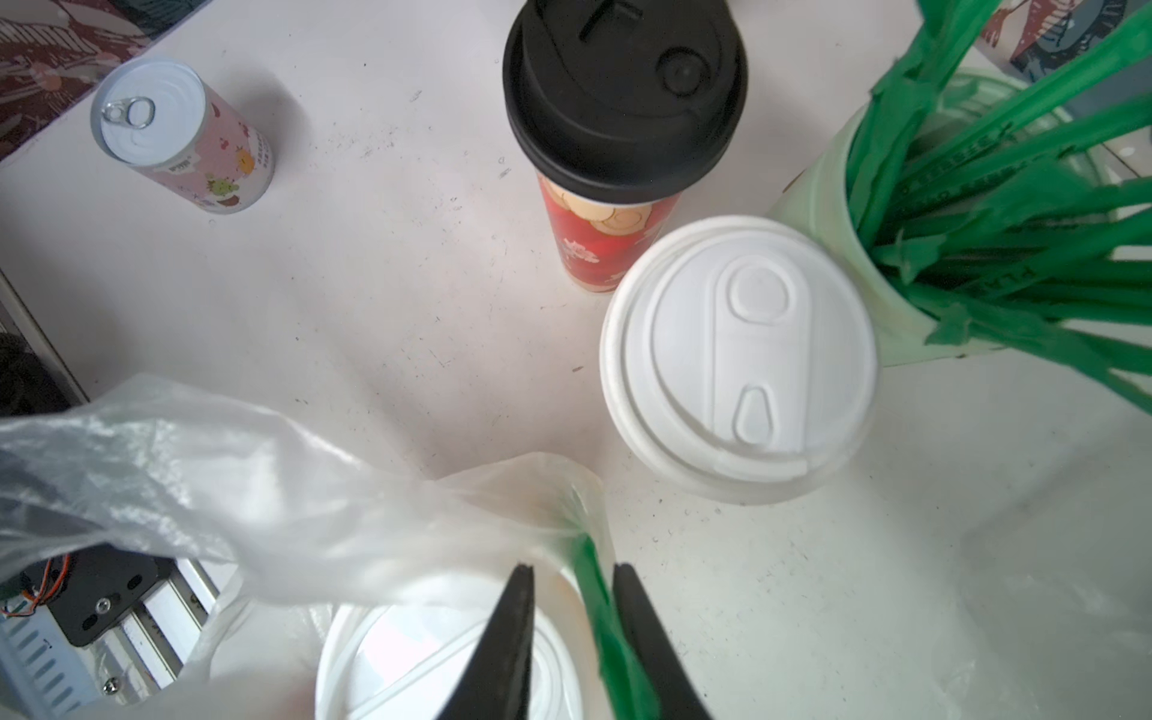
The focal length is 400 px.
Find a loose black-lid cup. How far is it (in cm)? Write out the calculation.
Position in the image: (624, 93)
Opposite edges: (519, 146), (728, 146)
Apparent span = 728 - 519 = 209 px
True span ≈ 7.4 cm
Depth = focal length × true span / apparent span = 400 × 7.4 / 209 = 14.2 cm
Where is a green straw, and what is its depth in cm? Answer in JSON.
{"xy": [602, 616], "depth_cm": 8.9}
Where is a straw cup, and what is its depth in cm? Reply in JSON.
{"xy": [829, 205], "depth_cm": 16.0}
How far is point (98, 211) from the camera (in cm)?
32.1
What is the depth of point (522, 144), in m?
0.147
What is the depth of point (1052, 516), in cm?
28.7
